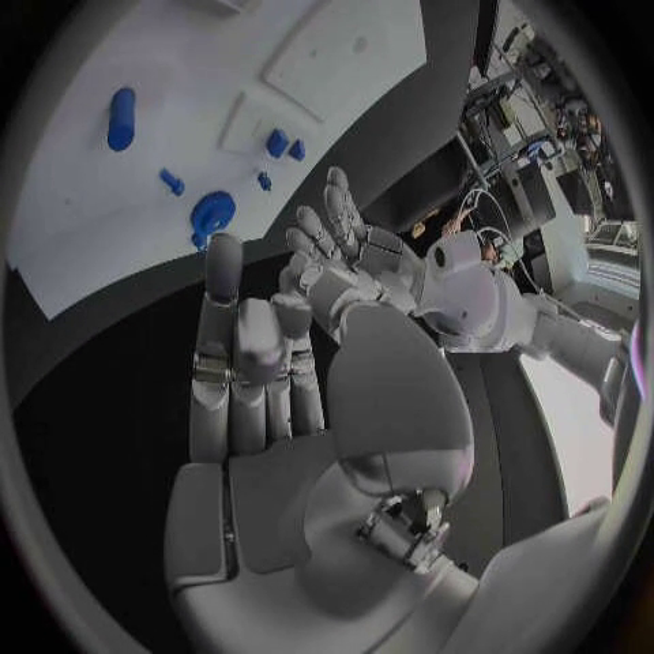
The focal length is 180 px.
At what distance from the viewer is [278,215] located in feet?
1.157

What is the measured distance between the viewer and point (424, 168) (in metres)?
1.077

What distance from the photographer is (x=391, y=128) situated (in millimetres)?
257

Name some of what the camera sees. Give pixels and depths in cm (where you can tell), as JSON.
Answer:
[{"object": "board", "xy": [123, 232]}, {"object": "blue disc", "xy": [211, 213], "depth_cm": 19.1}, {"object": "blue cylinder", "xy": [120, 119]}]

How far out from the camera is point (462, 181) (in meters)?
0.902

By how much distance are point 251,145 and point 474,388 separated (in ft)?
8.247

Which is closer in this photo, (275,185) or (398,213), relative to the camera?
(275,185)

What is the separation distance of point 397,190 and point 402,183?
0.076 meters

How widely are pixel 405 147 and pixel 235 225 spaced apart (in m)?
0.432

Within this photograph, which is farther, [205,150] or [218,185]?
[218,185]

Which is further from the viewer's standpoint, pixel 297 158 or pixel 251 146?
pixel 297 158

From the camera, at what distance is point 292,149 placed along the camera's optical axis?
0.188 metres

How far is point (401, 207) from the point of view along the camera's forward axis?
4.549 ft

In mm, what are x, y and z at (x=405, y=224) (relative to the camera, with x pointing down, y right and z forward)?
(-744, 763, 1458)

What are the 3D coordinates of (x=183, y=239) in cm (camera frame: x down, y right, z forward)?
(-10.1, -19.9, 20.7)

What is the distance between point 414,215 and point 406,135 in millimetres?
1280

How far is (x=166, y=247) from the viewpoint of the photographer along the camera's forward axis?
0.193 metres

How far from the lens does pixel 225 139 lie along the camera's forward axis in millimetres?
127
